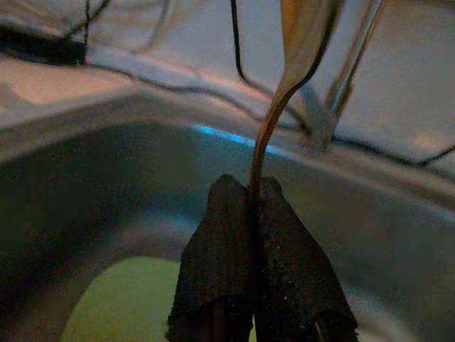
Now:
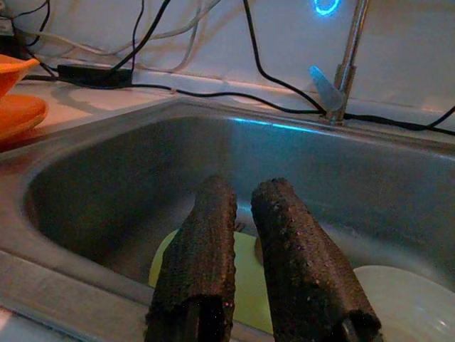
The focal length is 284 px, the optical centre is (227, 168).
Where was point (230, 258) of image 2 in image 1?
on the gripper
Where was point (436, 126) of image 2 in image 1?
[429, 164]
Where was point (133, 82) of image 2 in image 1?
[85, 59]
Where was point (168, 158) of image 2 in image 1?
[113, 171]
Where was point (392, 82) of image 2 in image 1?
[389, 106]
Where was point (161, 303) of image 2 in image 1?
on the gripper
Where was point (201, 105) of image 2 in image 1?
[165, 103]
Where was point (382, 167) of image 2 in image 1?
[366, 209]
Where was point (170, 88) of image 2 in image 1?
[130, 74]
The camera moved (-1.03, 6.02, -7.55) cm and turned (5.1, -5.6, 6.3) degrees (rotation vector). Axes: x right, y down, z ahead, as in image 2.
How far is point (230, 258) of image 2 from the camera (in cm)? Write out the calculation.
In image 1: it moves with the camera, so can't triangulate
Depth ≈ 6.6 cm
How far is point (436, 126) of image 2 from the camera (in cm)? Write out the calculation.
In image 1: (429, 164)
Lens distortion: small
Without the rotation = (429, 164) rotated by (-5.1, 5.6, -6.3) degrees = (473, 164)
Disparity in y = 164 - 126 = 38 px
Pixels from centre = 164 - 168 = -4 px
Depth = (focal length * move down - pixels from centre * move ahead) / disparity = (284 * 6.02 - (-4) * (-7.55)) / 38 = (1709.68 - 30.2) / 38 = 1679.48 / 38 = 44.2 cm
